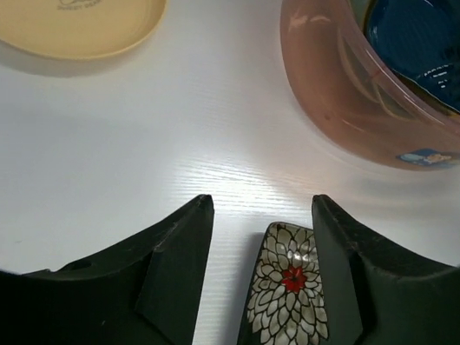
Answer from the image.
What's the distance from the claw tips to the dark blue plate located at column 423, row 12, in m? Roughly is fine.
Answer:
0.39m
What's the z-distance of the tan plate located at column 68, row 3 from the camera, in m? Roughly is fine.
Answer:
0.35m
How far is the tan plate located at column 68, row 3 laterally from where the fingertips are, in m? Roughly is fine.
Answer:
0.21m to the left
